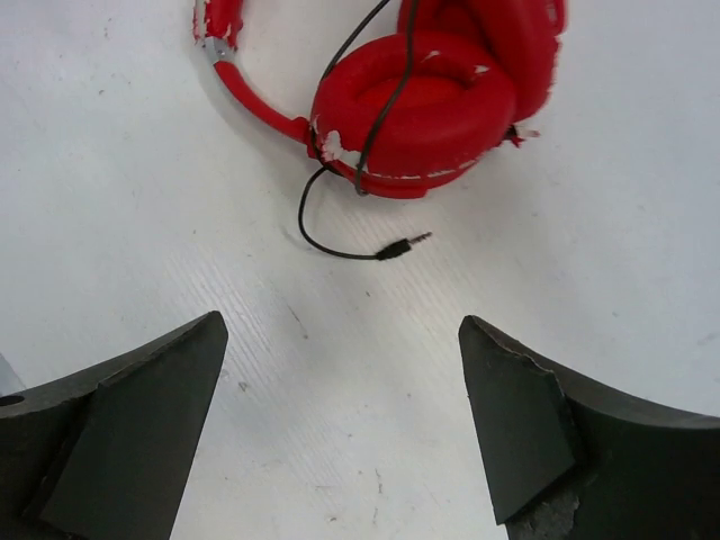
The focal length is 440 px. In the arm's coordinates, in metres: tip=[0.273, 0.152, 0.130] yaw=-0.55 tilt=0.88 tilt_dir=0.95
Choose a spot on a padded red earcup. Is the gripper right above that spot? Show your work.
Padded red earcup: pixel (453, 111)
Where the gripper would land: (335, 302)
Offset right in the picture ~ 0.047 m
Offset up in the picture ~ 0.085 m
Picture right, in the arm's axes = (cos(yaw), sin(yaw)) = (cos(-0.55), sin(-0.55)) = (0.853, -0.523)
Picture up, in the arm's axes = (-sin(yaw), cos(yaw)) = (0.523, 0.853)
Move = offset right * picture right + offset up * picture up = 0.047 * (0.853, -0.523) + 0.085 * (0.523, 0.853) = (0.085, 0.048) m
Target = tip + move = (0.273, 0.152) + (0.085, 0.048) = (0.358, 0.200) m
Length of the move = sqrt(0.085**2 + 0.048**2) = 0.098 m
Lined up (within 0.02 m)? 0.098 >= 0.02, so no
